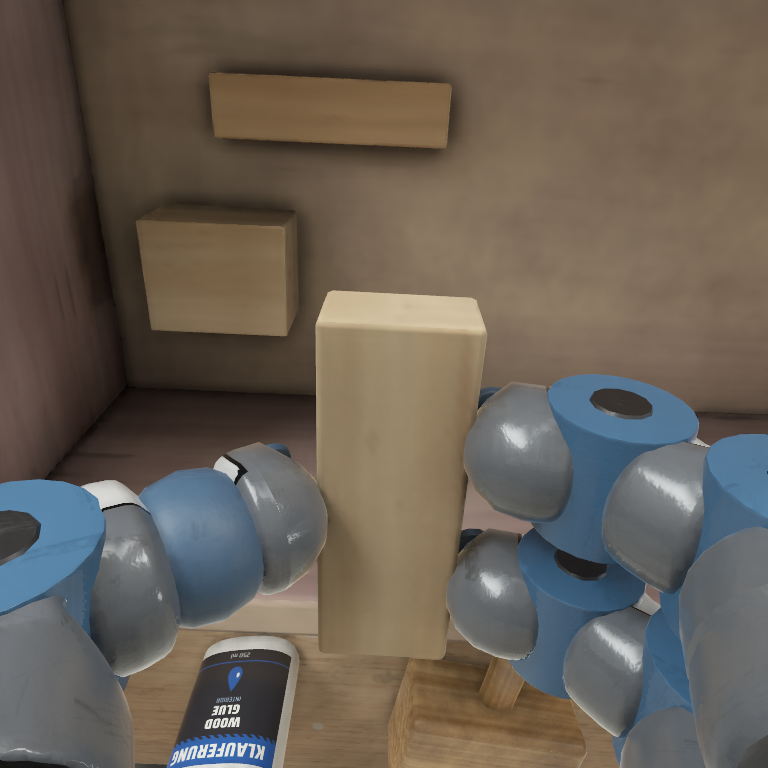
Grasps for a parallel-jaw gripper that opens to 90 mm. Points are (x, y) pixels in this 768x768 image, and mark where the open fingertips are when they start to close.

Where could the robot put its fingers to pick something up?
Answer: [[221, 169], [261, 346]]

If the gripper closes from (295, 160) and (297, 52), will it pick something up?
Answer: Yes

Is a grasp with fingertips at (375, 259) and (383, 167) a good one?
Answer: No

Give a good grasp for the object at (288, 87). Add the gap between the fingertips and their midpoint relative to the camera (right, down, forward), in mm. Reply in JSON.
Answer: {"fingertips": [[332, 175], [333, 40]], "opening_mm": 43, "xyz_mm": [-18, -95, 206]}

